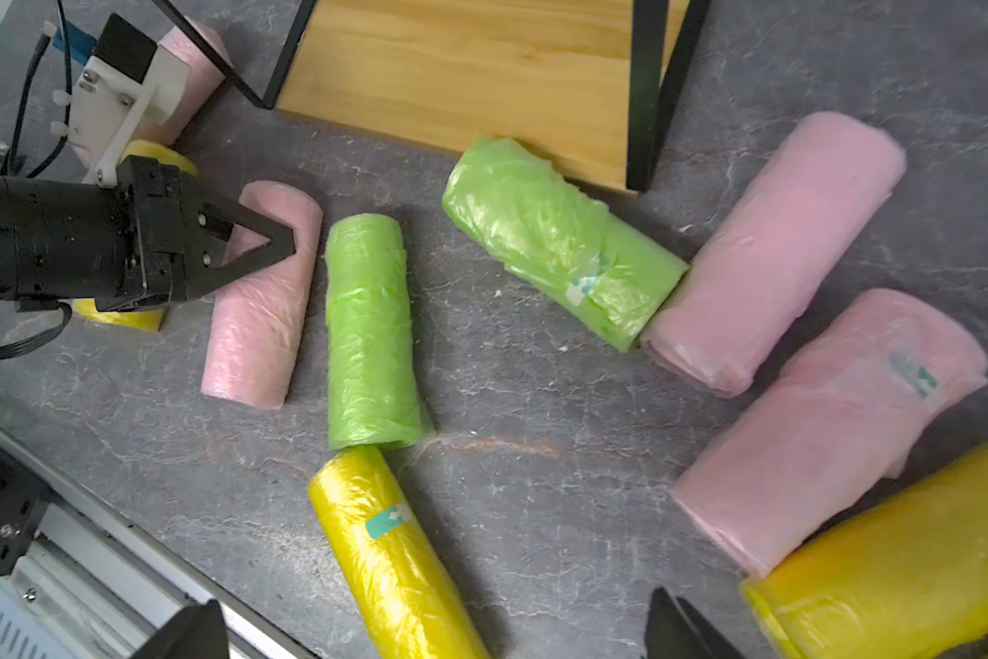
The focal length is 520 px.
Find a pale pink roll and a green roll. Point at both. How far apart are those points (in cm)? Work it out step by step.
Pale pink roll: at (857, 394), depth ≈ 22.3 cm
Green roll: at (540, 224), depth ≈ 29.0 cm
Offset across the image ≈ 14.6 cm
Depth offset = 29.0 - 22.3 = 6.7 cm
Straight-line distance = √(offset across the image² + depth offset²) = √(14.6² + 6.7²) = 16.1 cm
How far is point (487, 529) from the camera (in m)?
0.307
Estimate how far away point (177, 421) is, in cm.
39.2
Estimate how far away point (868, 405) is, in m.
0.222
